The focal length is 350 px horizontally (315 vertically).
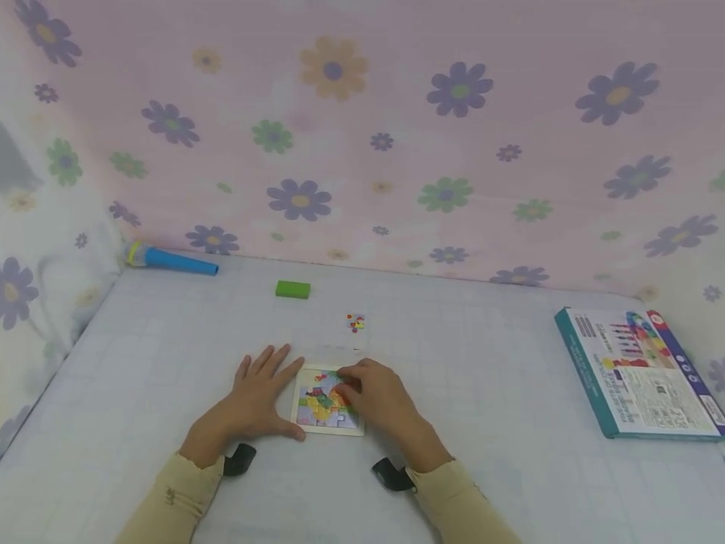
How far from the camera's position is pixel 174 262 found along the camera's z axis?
64.7 cm

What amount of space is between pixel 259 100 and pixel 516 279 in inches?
22.21

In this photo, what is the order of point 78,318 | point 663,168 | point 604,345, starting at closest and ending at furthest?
point 663,168
point 78,318
point 604,345

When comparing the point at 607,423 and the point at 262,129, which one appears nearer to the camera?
the point at 262,129

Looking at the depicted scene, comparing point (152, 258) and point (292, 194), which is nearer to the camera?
point (292, 194)

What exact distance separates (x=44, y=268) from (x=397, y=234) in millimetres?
521

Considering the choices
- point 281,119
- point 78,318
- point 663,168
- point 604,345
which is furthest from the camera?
point 604,345

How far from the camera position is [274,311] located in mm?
629

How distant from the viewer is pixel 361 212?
0.554 meters

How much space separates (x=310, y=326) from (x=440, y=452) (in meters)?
0.288

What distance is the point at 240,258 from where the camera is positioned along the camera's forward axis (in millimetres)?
687

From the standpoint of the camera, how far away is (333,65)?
1.167ft

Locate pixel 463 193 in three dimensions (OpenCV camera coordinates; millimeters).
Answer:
(137, -120, 503)

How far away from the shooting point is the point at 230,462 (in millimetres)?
438

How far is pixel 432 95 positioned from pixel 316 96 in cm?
12.4

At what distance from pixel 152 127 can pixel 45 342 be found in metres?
0.370

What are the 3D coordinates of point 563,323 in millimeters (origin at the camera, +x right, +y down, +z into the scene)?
(349, 100, 652)

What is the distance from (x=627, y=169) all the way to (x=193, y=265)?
680mm

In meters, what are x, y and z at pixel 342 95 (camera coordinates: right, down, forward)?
(-0.022, -0.212, 0.384)

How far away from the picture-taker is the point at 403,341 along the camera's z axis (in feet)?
2.025

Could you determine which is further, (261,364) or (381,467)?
(261,364)

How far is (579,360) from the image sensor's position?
2.003 feet

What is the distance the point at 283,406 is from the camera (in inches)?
20.36
